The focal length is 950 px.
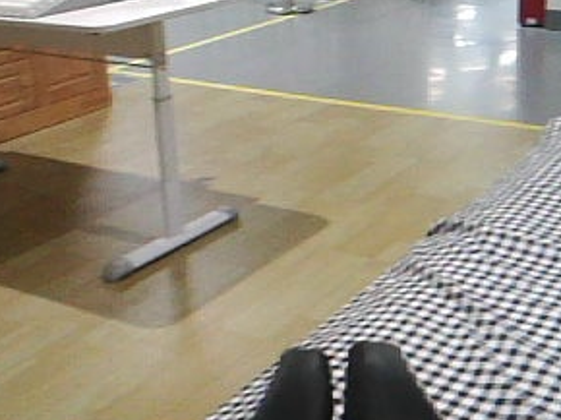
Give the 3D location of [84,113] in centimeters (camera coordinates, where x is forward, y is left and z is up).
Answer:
(389.8, 78.8, 39.1)

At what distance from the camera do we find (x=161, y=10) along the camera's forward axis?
2359 millimetres

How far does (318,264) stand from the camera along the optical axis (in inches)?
97.97

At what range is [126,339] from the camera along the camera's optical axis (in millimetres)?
2162

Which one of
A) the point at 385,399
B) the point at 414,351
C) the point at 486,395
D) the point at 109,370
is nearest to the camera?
the point at 385,399

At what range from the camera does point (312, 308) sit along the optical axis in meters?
2.252

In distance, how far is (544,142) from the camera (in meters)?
1.762

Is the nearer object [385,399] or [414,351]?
[385,399]

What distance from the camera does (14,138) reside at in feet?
11.910

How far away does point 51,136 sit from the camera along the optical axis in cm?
363.9

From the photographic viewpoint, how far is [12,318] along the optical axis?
90.18 inches

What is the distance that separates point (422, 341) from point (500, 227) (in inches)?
13.99

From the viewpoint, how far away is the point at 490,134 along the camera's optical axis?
3.469m

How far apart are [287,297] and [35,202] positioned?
1.043 m

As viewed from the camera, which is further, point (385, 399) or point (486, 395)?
point (486, 395)

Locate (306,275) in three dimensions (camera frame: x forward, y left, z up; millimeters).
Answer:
(2428, -67, -167)

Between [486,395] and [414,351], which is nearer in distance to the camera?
[486,395]

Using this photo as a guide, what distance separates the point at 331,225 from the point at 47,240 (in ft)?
2.596

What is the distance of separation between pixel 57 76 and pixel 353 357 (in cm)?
376.6

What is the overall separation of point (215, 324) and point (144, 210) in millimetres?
782

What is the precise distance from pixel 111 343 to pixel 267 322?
0.350 meters

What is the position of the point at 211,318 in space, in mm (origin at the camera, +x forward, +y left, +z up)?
(2233, 157, -250)

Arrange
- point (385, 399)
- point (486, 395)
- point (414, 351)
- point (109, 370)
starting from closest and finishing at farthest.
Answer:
1. point (385, 399)
2. point (486, 395)
3. point (414, 351)
4. point (109, 370)
